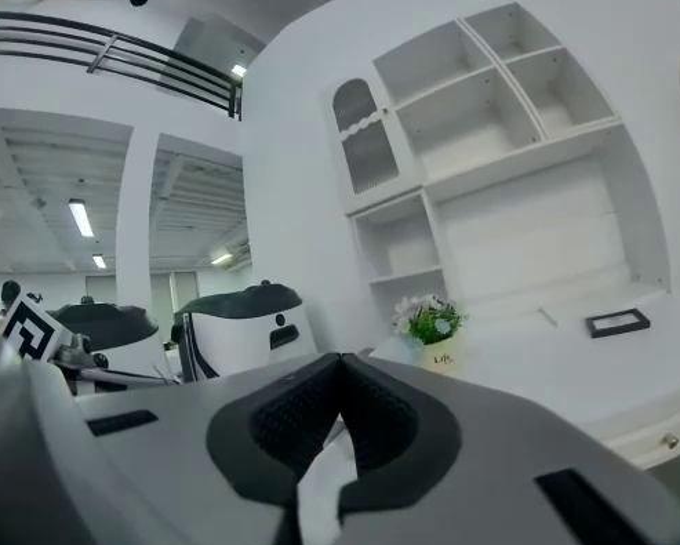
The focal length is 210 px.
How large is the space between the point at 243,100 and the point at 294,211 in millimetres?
1756

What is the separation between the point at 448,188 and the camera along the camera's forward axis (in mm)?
628

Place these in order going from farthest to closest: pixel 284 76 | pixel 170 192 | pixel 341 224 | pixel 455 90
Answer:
pixel 170 192
pixel 284 76
pixel 341 224
pixel 455 90

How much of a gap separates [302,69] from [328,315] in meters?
1.81

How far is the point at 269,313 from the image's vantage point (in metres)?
0.86

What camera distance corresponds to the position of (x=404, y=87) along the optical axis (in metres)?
0.74

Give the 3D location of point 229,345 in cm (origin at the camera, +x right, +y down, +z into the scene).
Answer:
(-42.7, 29.0, 74.6)

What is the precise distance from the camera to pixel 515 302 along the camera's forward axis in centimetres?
63.8

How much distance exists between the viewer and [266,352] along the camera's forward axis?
31.49 inches

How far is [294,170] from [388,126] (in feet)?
2.68

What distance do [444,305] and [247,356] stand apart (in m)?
0.71

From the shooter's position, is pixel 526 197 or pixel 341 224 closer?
pixel 526 197

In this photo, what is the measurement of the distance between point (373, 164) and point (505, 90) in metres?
0.54

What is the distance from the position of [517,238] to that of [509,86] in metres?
0.52

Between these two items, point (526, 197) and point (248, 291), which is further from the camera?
point (248, 291)

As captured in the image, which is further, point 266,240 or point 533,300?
point 266,240

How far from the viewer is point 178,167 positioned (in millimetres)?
1644

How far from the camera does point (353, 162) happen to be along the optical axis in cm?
71.1

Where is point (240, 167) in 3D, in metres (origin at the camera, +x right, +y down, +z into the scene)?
(-1.047, -1.073, 1.888)

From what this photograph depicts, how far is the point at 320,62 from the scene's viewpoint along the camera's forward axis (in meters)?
1.06

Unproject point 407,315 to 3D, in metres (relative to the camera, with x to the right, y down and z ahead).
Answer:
(0.164, 0.106, 0.492)

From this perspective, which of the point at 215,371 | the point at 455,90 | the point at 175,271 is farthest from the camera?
the point at 175,271

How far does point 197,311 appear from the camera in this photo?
0.80 metres
